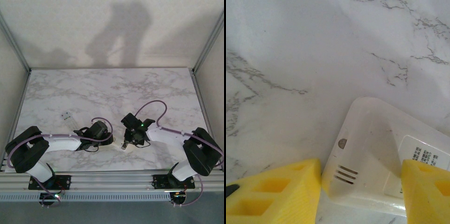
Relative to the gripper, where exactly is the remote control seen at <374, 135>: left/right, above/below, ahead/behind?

right 0.01 m, then up 0.02 m, then forward 0.00 m

